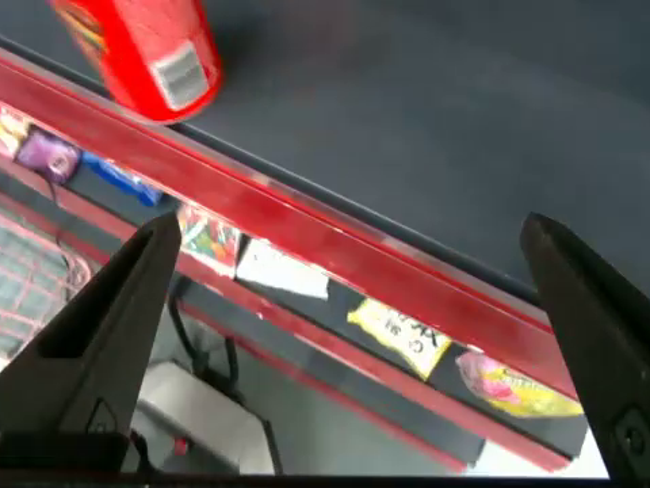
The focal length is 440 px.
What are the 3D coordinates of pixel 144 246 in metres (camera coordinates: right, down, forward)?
(-0.044, 0.001, 0.108)

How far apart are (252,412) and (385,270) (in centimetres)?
91.2

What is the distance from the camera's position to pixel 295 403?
41.25 inches

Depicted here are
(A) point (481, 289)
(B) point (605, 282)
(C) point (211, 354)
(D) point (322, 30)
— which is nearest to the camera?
(B) point (605, 282)

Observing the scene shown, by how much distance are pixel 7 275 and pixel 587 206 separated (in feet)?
4.657

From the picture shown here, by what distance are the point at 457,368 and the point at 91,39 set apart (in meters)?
0.557

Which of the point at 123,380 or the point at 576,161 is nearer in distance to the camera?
the point at 123,380

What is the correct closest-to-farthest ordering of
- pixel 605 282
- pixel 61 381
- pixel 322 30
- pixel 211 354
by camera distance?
pixel 61 381 → pixel 605 282 → pixel 322 30 → pixel 211 354

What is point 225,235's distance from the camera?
0.662 meters

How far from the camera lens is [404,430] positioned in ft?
3.160

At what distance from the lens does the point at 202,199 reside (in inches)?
9.73

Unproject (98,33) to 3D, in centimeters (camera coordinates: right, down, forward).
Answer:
(-10.2, -9.5, 19.9)

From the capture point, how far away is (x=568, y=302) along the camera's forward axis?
0.348ft

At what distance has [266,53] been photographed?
0.273 meters

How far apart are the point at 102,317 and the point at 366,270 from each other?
15.2cm

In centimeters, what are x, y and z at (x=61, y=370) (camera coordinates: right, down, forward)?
(-4.5, 2.2, 7.6)

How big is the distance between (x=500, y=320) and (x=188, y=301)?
956 millimetres

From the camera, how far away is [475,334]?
215 mm

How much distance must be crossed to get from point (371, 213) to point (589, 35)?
0.178 metres

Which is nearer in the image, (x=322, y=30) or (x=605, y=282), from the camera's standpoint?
(x=605, y=282)

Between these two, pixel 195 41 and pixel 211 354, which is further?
pixel 211 354

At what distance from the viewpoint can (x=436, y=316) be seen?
0.219 meters

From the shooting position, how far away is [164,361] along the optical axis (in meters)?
1.096
